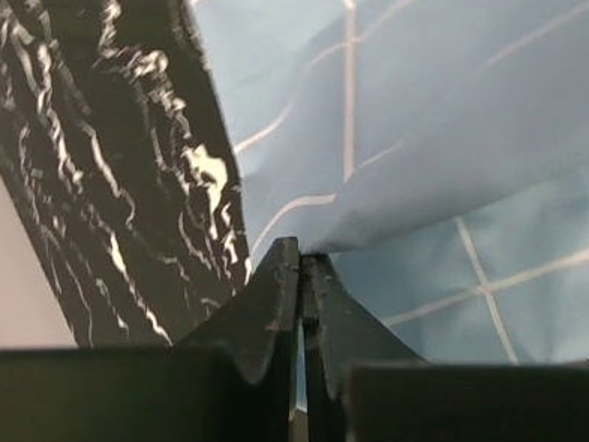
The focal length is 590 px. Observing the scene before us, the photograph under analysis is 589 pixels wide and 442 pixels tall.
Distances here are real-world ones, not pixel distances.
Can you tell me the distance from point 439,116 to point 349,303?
14.5 cm

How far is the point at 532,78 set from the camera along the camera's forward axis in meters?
0.212

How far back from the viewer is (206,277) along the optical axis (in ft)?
1.219

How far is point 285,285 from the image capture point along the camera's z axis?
111 mm

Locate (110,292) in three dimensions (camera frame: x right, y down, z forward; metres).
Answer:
(-0.138, 0.054, 0.447)

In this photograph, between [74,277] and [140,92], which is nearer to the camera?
[140,92]

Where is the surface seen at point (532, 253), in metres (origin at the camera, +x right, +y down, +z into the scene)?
(0.092, 0.013, 0.224)

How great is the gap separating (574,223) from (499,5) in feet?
0.289

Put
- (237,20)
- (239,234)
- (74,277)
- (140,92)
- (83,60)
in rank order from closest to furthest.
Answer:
(237,20), (239,234), (140,92), (83,60), (74,277)

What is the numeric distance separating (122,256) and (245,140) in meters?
0.162

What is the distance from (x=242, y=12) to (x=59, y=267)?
29.2 centimetres

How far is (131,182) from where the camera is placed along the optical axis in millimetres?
402

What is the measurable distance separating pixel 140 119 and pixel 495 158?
0.246 m

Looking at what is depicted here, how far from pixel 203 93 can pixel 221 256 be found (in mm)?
98

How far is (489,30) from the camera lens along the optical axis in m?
0.220

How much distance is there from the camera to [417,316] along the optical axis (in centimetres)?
24.2

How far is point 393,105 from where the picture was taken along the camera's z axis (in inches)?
9.47

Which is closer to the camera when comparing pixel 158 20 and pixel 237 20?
pixel 237 20

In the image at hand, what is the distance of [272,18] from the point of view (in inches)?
11.53

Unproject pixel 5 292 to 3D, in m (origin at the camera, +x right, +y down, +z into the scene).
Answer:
(-0.264, 0.065, 0.543)

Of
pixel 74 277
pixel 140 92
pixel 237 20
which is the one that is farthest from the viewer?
pixel 74 277

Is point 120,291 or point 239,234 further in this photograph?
point 120,291

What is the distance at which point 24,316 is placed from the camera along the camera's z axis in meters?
0.543
